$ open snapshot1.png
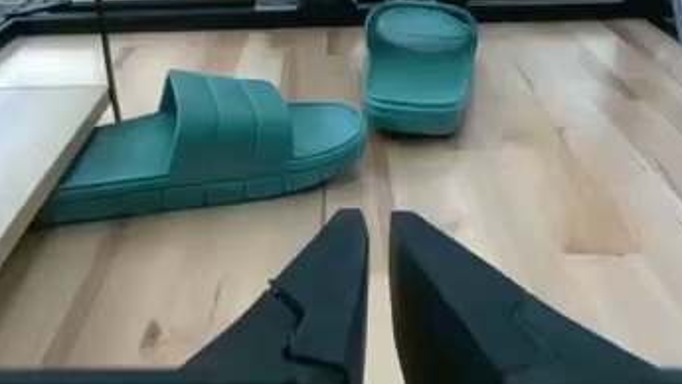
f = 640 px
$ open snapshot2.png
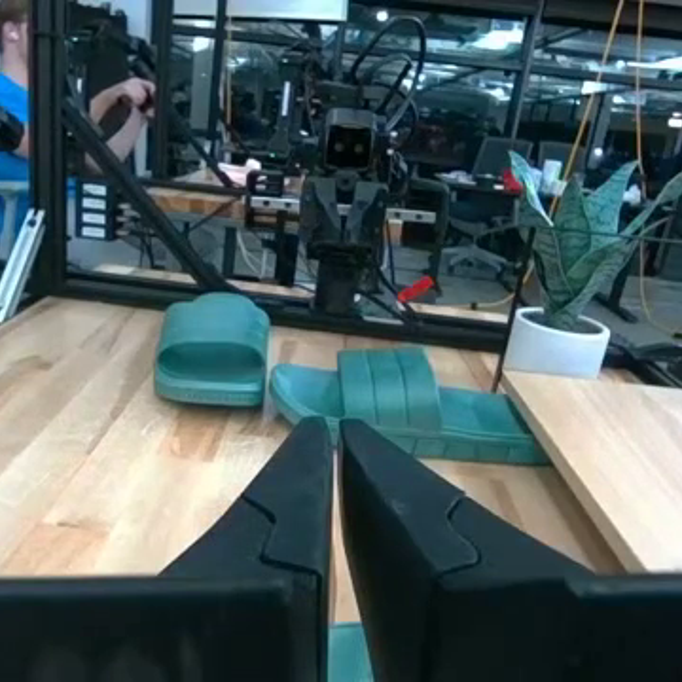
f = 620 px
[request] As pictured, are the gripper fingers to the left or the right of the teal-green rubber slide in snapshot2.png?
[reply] right
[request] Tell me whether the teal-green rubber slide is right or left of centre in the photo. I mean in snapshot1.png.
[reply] left
